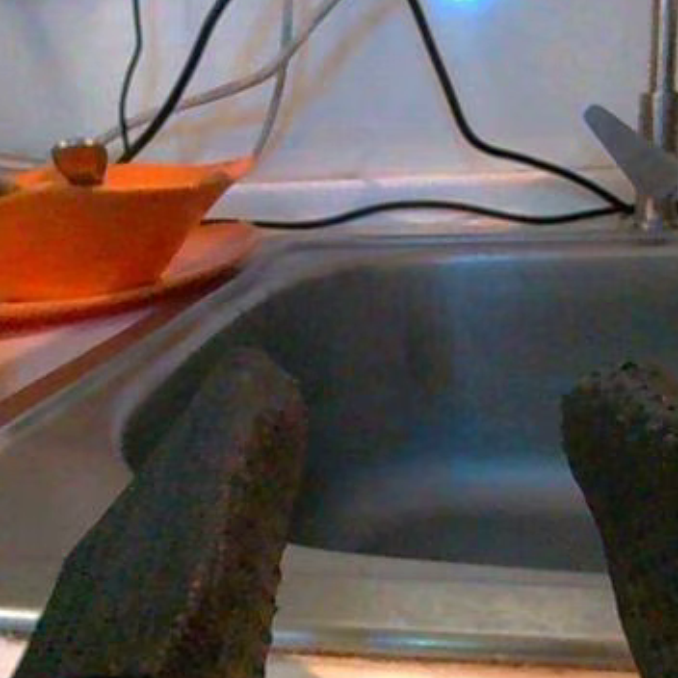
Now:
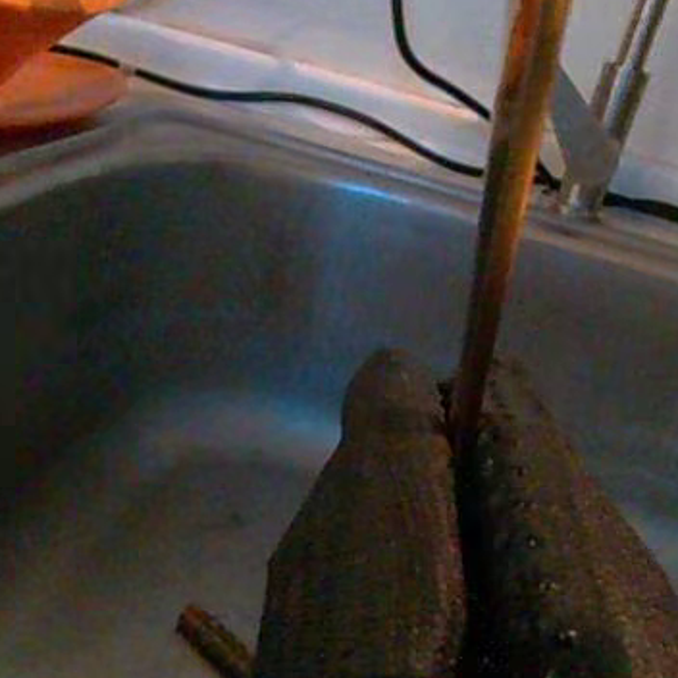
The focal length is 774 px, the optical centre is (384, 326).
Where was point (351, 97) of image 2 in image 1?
[433, 191]
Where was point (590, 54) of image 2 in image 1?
[625, 91]
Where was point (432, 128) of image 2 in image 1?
[509, 195]
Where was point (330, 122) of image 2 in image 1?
[422, 216]
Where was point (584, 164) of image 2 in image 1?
[649, 180]
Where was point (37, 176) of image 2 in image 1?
[225, 310]
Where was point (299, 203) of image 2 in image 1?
[420, 284]
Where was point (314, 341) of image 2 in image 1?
[464, 399]
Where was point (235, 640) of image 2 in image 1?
hidden
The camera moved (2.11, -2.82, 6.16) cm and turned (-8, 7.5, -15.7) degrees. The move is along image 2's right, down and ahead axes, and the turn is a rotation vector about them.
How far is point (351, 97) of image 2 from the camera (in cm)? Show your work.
Match in image 1: (433, 191)
Lens distortion: small
Corrected for the turn = (433, 191) rotated by (8, -7.5, 15.7) degrees = (384, 83)
Disparity in x = 384 - 351 = 33 px
Pixels from centre = 384 - 384 = 0 px
Depth = (focal length × move right - pixels from centre × move ahead) / disparity = (774 × 2.11 - 0 × 6.16) / 33 = (1633.14 - 0) / 33 = 1633.14 / 33 = 49.5 cm
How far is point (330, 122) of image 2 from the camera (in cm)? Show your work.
Match in image 1: (422, 216)
Lens distortion: small
Corrected for the turn = (422, 216) rotated by (8, -7.5, 15.7) degrees = (366, 105)
Disparity in x = 366 - 330 = 36 px
Pixels from centre = 366 - 384 = -18 px
Depth = (focal length × move right - pixels from centre × move ahead) / disparity = (774 × 2.11 - (-18) × 6.16) / 36 = (1633.14 - (-110.88)) / 36 = 1744.02 / 36 = 48.4 cm
